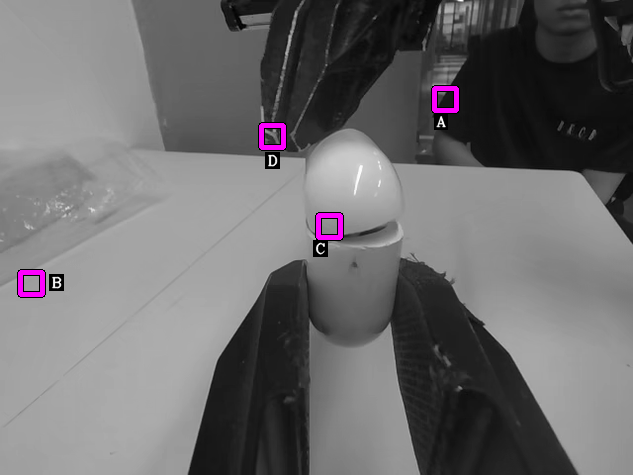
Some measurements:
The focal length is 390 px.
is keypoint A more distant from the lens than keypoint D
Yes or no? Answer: yes
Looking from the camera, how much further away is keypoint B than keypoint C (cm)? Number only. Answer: 28.7
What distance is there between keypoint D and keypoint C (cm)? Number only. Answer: 2.3
